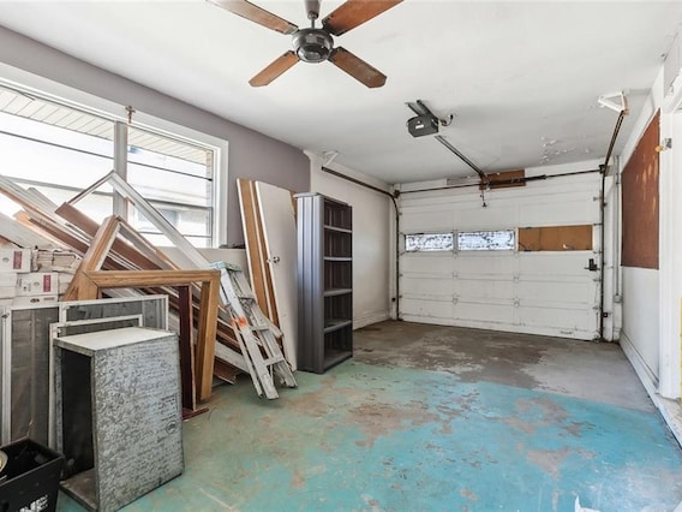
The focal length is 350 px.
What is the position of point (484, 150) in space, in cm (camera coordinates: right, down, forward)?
(206, -152, 516)

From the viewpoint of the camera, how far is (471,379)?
3.60 meters

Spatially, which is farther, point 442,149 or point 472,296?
point 472,296

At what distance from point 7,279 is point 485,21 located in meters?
3.30

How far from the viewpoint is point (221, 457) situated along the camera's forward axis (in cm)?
211

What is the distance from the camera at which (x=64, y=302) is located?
2.02 metres

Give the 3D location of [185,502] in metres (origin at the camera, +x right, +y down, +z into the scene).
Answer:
(-0.77, 1.22, 1.71)

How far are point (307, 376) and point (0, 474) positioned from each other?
240cm

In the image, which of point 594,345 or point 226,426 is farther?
point 594,345

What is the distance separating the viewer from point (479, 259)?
21.4 feet

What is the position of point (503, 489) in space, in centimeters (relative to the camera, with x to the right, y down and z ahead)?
(85, 122, 187)

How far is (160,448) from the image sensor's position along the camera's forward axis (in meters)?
1.82

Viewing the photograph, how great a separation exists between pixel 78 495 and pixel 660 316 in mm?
4187

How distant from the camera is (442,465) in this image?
208 centimetres

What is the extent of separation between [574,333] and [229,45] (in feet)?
20.3

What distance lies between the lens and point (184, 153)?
3.61 meters

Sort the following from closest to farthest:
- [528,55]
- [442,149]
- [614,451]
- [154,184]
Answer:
[614,451] < [528,55] < [154,184] < [442,149]

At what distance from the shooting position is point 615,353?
474 cm

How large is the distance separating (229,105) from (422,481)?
11.6 ft

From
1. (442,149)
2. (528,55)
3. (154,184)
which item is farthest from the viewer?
(442,149)

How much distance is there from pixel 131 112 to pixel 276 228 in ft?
5.81

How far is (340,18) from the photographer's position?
1905mm

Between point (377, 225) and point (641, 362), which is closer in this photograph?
point (641, 362)
